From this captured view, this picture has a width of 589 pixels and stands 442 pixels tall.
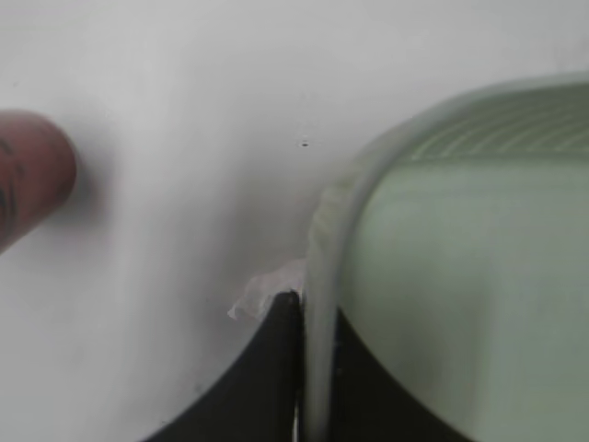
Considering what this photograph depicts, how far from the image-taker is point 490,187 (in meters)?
0.18

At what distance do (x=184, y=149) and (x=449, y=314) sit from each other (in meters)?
0.14

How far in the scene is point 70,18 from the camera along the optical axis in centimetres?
20.5

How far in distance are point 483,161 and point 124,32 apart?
16.9 cm

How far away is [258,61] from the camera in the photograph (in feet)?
0.74

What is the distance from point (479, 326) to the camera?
0.19 metres

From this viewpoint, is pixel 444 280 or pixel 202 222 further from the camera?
pixel 202 222

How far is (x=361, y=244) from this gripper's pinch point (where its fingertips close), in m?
0.07

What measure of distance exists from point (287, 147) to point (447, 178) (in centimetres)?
8.7

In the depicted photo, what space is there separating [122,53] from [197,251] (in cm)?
10.3

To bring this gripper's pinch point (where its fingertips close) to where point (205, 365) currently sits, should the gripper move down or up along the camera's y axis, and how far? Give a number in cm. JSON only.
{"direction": "down", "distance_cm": 5.3}

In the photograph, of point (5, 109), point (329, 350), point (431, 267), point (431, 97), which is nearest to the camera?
point (329, 350)

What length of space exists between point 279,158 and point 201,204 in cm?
4.7

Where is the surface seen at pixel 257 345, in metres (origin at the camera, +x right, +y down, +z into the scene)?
(-0.007, 0.028, 0.090)

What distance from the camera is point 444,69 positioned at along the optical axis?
24.3 cm

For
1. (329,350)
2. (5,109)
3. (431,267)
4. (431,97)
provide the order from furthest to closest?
(431,97) → (5,109) → (431,267) → (329,350)

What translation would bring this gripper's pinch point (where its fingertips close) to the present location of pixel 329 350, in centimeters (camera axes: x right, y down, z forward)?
(0.4, -0.7, -3.1)

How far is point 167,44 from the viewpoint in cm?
21.5

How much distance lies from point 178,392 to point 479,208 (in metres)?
0.19

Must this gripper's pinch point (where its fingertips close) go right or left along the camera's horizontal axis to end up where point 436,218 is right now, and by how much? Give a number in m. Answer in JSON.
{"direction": "right", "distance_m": 0.054}

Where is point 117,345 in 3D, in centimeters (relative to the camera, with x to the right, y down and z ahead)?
(-9.3, 7.4, 24.0)

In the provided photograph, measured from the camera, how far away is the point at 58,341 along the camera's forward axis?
0.23 metres

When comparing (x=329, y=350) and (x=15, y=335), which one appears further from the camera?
(x=15, y=335)

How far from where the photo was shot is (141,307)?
238 millimetres

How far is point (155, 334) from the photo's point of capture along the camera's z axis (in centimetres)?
24.3

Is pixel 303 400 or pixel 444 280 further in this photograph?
pixel 444 280

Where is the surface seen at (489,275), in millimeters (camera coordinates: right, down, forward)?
(80, 29, 186)
